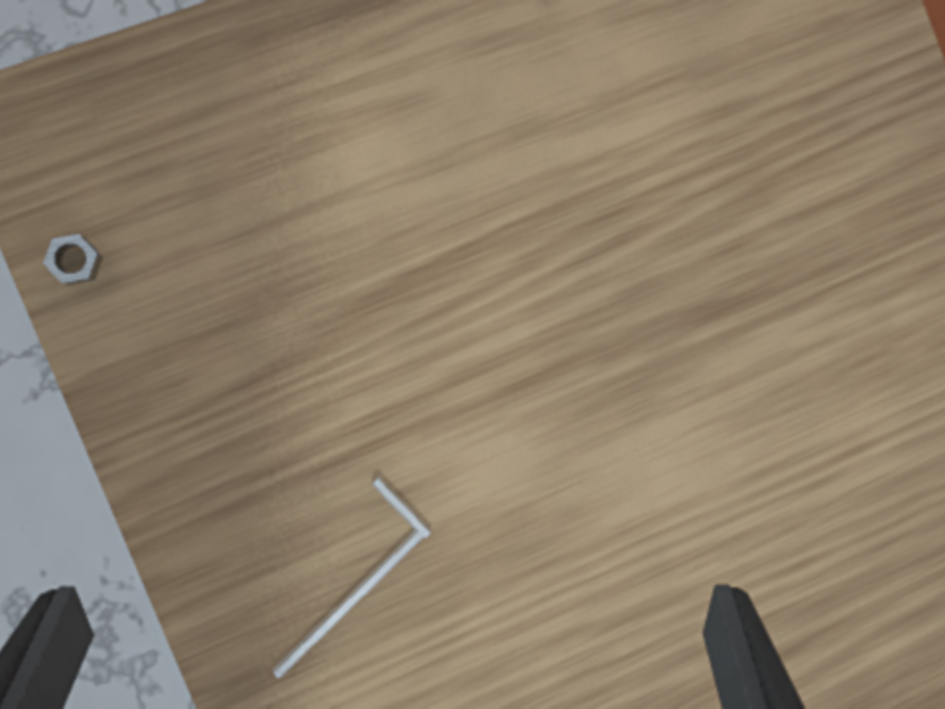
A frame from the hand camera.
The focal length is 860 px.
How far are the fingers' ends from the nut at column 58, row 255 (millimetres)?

Approximately 181 millimetres.

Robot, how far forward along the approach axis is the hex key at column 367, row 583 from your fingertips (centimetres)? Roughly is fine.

About 9 centimetres along the axis.

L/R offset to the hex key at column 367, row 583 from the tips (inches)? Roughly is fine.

1 inch to the left, approximately.

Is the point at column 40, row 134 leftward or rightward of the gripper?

It's left for the point at column 40, row 134.

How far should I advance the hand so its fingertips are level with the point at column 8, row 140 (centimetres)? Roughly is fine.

Around 16 centimetres to go.

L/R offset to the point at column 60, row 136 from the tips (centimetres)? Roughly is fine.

11 centimetres to the left to line up with the point at column 60, row 136.

